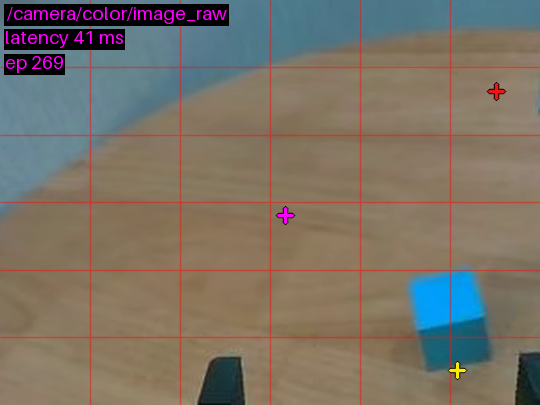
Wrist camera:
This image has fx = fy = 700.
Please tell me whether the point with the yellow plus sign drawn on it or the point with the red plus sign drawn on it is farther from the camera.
point with the red plus sign drawn on it

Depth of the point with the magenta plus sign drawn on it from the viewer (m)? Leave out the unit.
0.430

